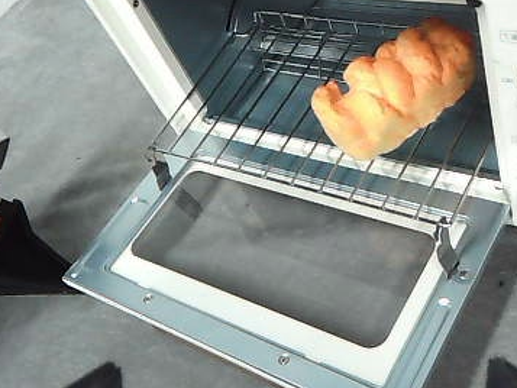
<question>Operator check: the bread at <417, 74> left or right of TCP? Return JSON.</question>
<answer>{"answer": "right"}</answer>
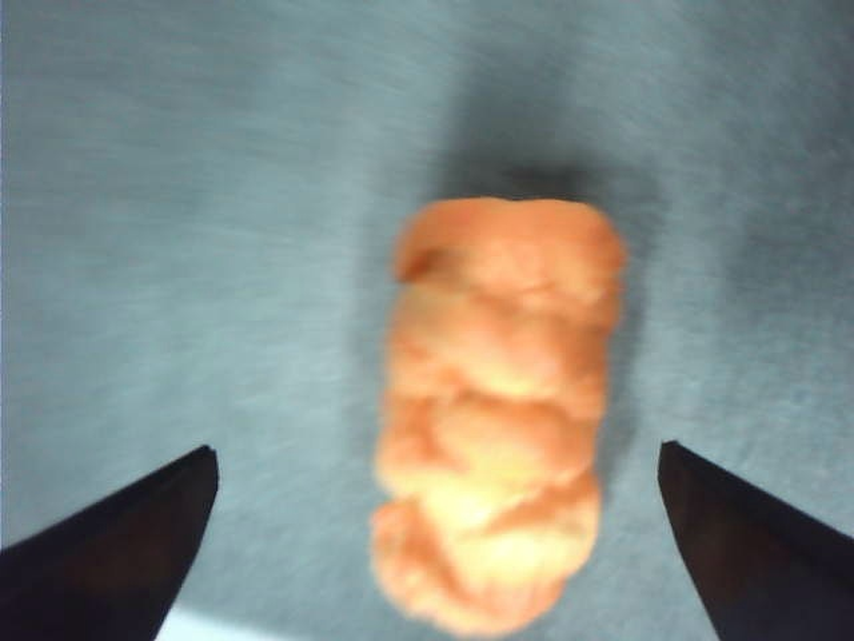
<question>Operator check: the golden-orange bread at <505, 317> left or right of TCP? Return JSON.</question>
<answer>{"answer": "right"}</answer>
